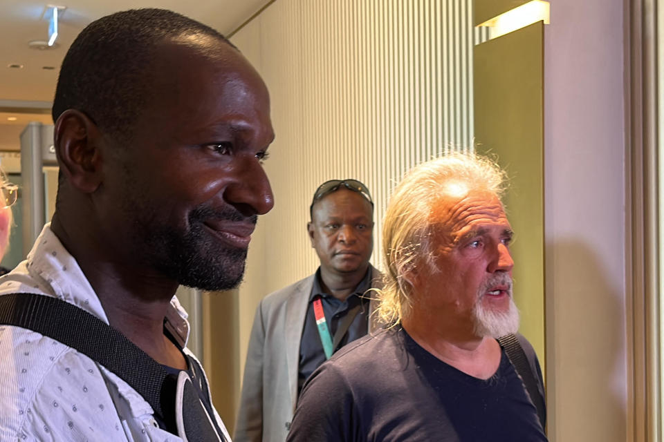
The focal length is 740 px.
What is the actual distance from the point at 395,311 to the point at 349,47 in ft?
8.83

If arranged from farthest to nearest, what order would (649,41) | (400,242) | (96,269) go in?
1. (649,41)
2. (400,242)
3. (96,269)

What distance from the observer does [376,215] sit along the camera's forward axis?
13.5ft

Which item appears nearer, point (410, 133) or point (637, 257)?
point (637, 257)

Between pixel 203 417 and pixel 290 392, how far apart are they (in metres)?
2.28

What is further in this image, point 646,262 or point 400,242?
point 646,262

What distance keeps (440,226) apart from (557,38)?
1039mm

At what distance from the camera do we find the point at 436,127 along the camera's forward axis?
11.5 feet

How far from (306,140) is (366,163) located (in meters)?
0.98

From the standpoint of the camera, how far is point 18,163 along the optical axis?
13.7m

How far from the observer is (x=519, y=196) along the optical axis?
272 centimetres

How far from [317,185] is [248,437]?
1966 mm

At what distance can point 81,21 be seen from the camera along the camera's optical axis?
632 centimetres

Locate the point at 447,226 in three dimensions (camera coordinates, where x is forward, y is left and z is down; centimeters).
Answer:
(207, -32, 1)

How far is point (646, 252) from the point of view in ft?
8.68

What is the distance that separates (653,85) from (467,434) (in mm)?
1531

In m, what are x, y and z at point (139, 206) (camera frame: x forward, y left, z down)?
(0.90, 0.23, -0.02)

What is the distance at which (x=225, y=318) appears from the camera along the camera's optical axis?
6.63m

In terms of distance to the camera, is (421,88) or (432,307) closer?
(432,307)

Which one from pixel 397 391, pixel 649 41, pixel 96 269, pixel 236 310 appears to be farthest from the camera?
pixel 236 310

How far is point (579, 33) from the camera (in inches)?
107

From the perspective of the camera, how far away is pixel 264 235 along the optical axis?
5.85 metres

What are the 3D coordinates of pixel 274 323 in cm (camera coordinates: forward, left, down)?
(339, 26, 47)
